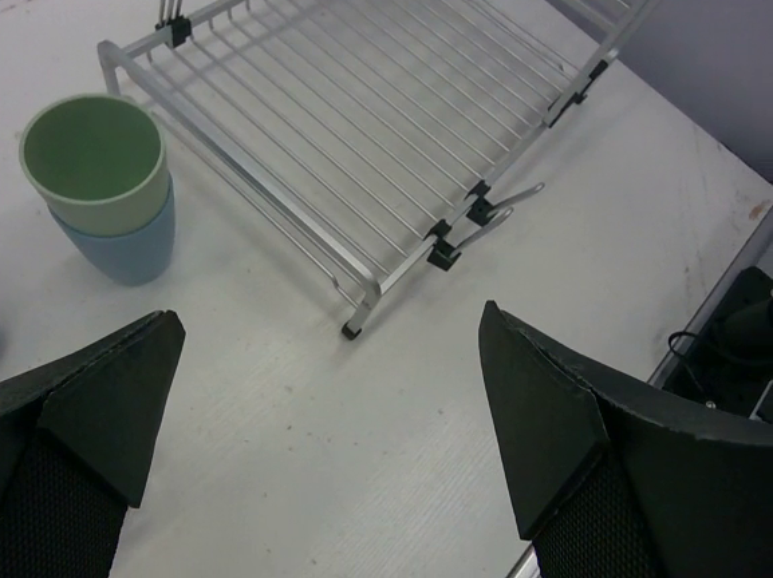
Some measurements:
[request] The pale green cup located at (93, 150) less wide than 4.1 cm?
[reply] No.
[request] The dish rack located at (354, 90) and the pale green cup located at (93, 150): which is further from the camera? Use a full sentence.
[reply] Between the dish rack located at (354, 90) and the pale green cup located at (93, 150), the one lying at greater depth is the dish rack.
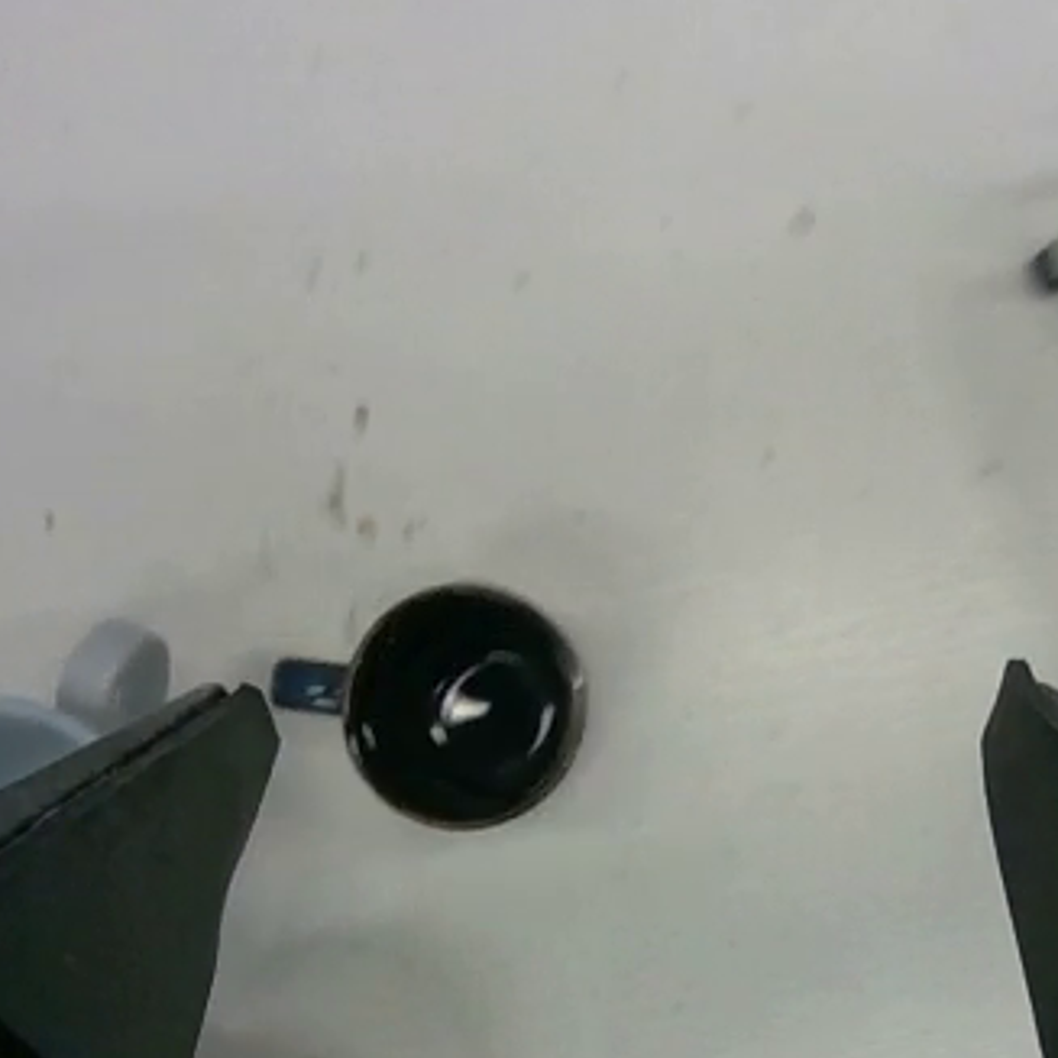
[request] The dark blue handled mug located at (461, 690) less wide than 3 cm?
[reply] No.
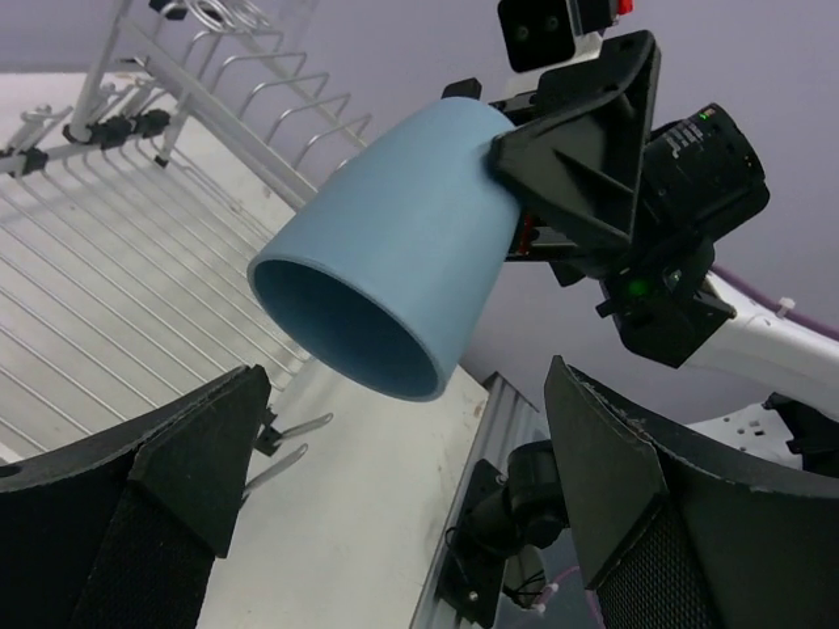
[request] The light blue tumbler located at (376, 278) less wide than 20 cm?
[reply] Yes.
